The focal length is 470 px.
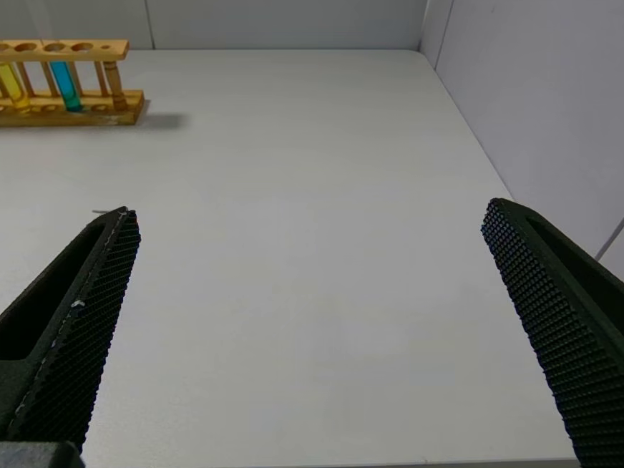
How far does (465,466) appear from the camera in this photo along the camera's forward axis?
288 mm

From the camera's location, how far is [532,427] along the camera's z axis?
0.311 meters

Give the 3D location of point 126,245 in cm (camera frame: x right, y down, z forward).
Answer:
(-4.5, 0.3, 10.9)

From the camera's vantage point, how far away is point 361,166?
534 millimetres

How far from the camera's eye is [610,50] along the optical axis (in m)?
0.391

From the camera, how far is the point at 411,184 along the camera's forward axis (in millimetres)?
515

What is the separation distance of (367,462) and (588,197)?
0.291 m

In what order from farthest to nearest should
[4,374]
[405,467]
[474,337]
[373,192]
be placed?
1. [373,192]
2. [474,337]
3. [405,467]
4. [4,374]

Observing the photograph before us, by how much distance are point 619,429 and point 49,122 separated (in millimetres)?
613

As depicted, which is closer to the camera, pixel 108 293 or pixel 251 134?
pixel 108 293

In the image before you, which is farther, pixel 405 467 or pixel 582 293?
pixel 405 467

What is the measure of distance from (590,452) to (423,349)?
0.265 m

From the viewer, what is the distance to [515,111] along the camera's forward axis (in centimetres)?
52.1

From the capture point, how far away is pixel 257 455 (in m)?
0.264

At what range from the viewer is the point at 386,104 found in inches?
26.02

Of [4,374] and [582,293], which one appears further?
[582,293]

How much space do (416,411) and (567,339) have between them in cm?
23.4

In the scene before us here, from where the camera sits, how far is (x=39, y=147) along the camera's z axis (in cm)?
49.9

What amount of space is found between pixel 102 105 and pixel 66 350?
1.829 feet

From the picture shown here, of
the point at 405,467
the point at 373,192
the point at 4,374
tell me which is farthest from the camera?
the point at 373,192

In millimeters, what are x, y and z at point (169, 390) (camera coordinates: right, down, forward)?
(-88, 96, 279)

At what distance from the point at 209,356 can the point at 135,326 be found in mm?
57

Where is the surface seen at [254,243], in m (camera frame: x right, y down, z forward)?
(-0.052, 0.009, 0.414)
